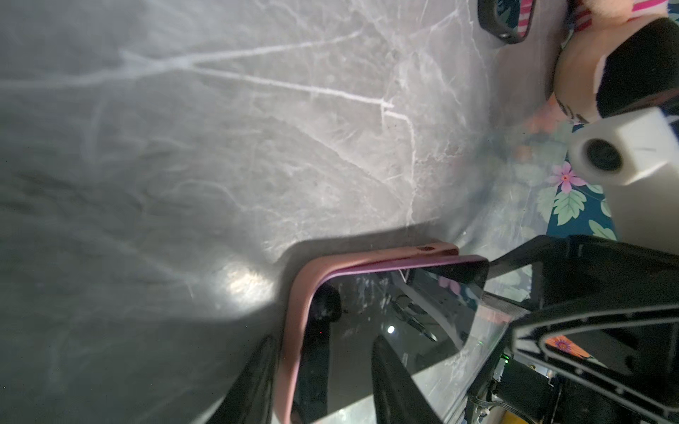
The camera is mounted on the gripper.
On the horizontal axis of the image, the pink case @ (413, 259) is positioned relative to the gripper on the right.
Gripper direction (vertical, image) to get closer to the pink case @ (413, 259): up.
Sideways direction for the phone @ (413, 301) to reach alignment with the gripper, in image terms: left.
